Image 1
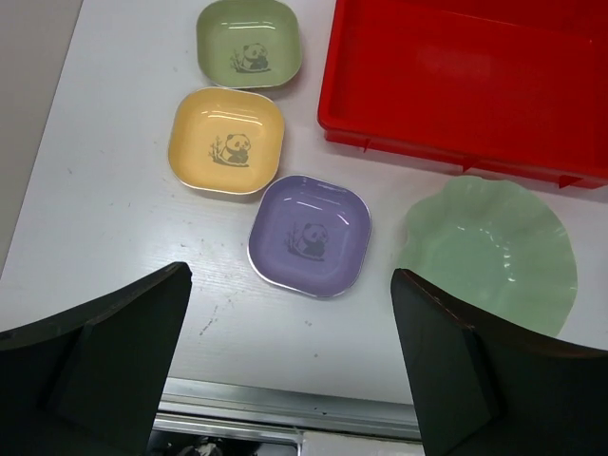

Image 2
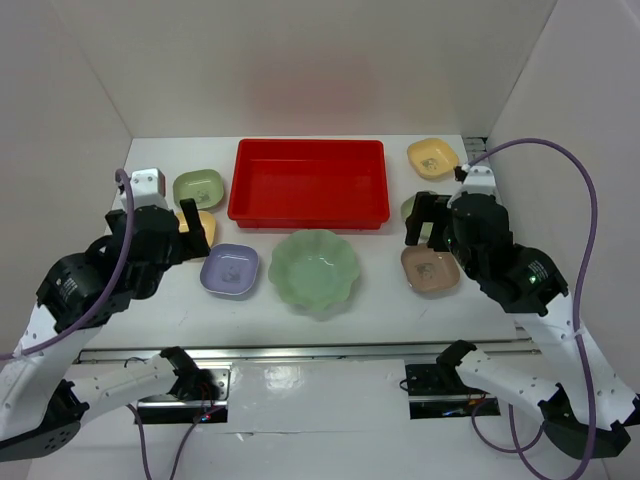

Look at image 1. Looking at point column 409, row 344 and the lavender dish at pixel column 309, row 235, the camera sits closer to point column 409, row 344.
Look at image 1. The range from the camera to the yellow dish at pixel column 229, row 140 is 515 mm.
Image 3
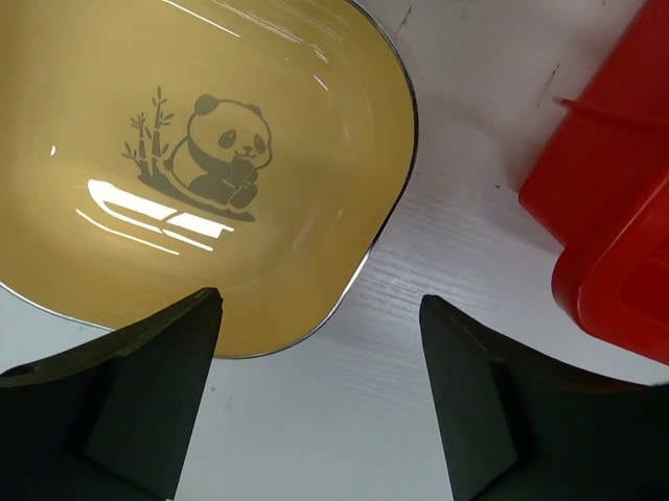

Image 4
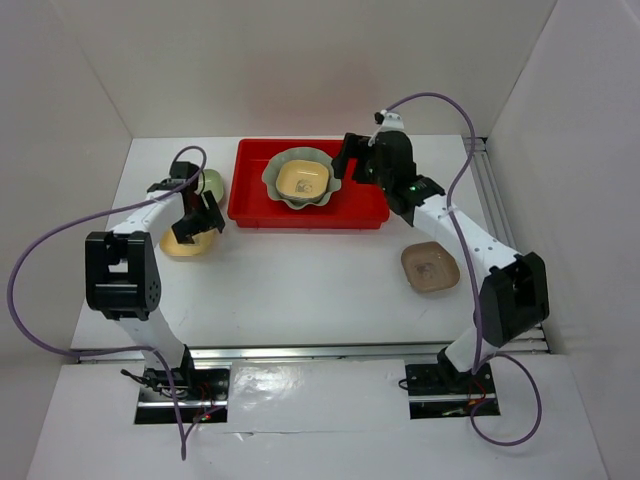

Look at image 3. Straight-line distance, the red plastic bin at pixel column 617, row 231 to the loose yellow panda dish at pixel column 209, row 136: 141 mm.
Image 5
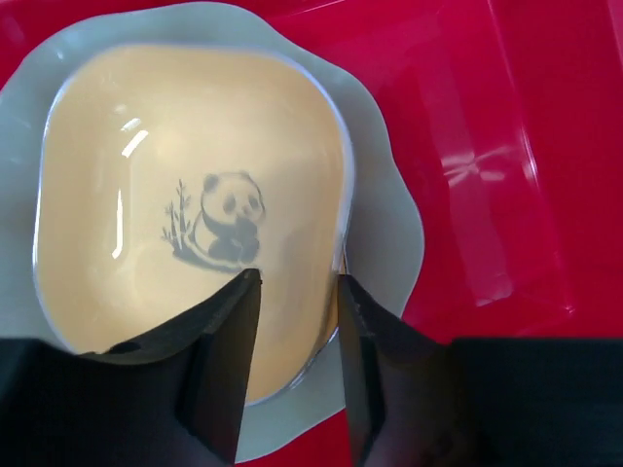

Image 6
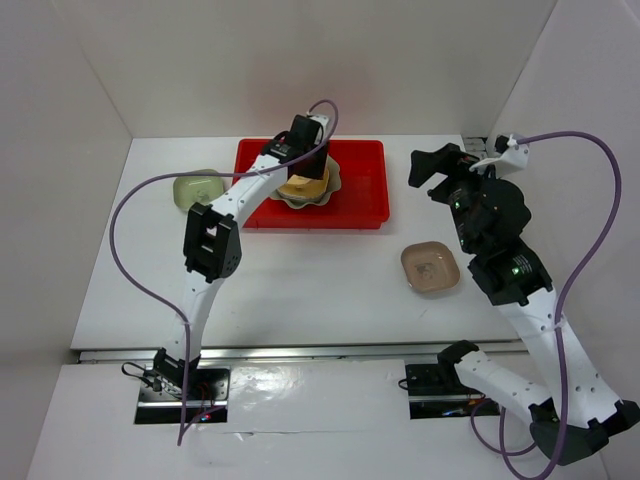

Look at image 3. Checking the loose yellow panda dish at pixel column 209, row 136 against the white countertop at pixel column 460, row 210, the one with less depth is the loose yellow panda dish.
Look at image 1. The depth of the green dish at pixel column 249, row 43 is 550 mm.
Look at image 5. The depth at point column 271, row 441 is 197 mm.
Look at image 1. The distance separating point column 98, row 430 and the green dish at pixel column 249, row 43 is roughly 567 mm.
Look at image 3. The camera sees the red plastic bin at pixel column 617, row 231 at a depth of 107 mm.
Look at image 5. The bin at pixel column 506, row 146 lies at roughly 256 mm from the camera.
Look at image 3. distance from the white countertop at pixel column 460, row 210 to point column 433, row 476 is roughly 198 mm
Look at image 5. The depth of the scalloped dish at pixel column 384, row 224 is 201 mm.
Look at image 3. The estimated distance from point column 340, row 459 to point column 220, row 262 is 162 mm.
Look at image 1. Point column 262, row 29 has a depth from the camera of 553 mm.
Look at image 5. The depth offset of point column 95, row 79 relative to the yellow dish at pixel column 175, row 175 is -33 mm.
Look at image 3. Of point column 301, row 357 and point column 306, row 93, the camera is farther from point column 301, row 357.
